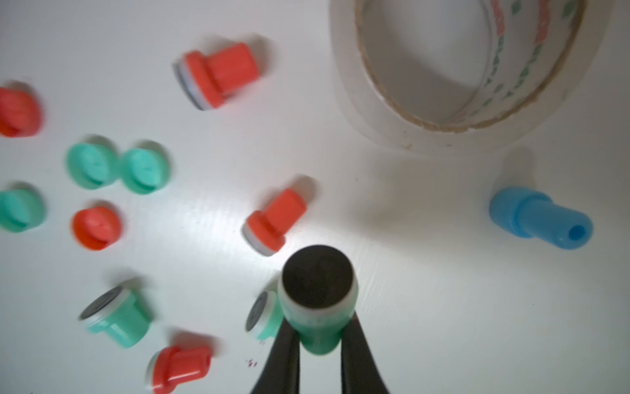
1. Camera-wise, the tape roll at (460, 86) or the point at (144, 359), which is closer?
the tape roll at (460, 86)
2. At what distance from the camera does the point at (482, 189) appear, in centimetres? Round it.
14 centimetres
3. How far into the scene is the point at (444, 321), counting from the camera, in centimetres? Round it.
16 centimetres
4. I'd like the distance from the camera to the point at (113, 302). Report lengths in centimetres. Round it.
14 centimetres
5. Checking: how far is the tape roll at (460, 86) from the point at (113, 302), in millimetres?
241 millimetres
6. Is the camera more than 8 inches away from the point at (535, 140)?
nope
